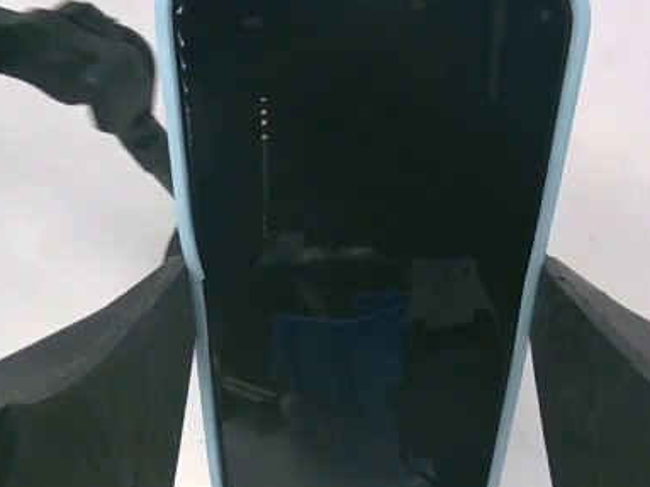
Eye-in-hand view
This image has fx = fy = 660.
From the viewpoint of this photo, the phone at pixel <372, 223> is 13.3 centimetres away.
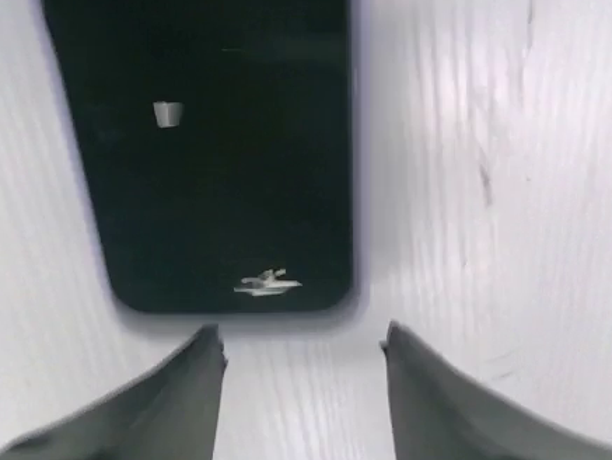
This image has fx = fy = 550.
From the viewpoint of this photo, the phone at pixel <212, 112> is 13.6 centimetres away.
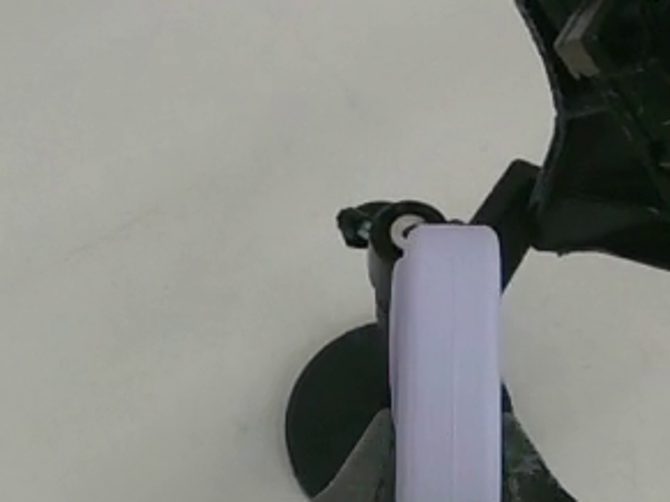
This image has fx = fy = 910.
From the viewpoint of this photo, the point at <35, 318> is 49.1 centimetres away.
